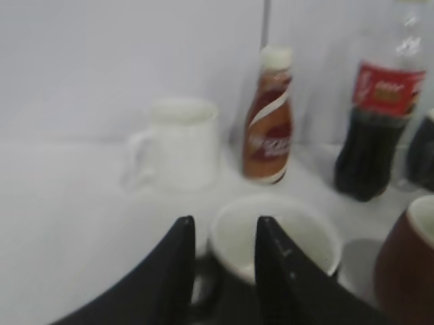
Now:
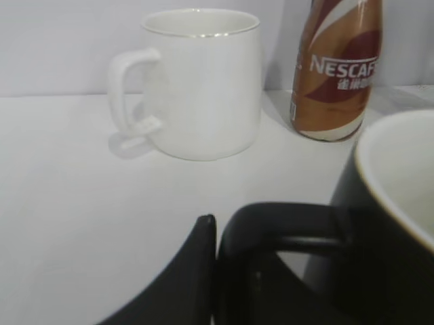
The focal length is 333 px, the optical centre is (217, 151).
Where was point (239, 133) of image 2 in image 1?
[204, 179]
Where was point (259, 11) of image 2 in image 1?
[224, 92]
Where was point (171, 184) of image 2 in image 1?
[160, 211]
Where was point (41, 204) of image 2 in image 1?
[81, 221]
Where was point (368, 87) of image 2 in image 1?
[287, 152]
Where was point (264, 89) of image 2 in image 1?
[229, 141]
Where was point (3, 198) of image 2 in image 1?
[58, 217]
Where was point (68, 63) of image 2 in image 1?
[91, 120]
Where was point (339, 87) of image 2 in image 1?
[266, 154]
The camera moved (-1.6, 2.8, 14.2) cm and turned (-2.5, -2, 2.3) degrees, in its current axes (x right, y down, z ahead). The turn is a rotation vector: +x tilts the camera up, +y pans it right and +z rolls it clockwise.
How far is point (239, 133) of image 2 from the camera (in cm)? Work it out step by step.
In image 1: (204, 179)
Lens distortion: small
With the camera's turn undone = (204, 179) rotated by (2.5, 2, -2.3) degrees = (216, 165)
Parallax in y = 165 - 133 = 32 px
Pixels from centre = 165 - 151 = 14 px
Depth = (focal length * move down - pixels from centre * move ahead) / parallax = (333 * 2.8 - 14 * 14.2) / 32 = (932.4 - 198.8) / 32 = 733.6 / 32 = 22.9 cm
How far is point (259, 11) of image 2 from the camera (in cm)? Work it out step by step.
In image 1: (224, 92)
Lens distortion: small
With the camera's turn undone = (224, 92) rotated by (2.5, 2, -2.3) degrees = (233, 76)
Parallax in y = 76 - 11 = 65 px
Pixels from centre = 76 - 151 = -75 px
Depth = (focal length * move down - pixels from centre * move ahead) / parallax = (333 * 2.8 - (-75) * 14.2) / 65 = (932.4 - (-1065)) / 65 = 1997.4 / 65 = 30.7 cm
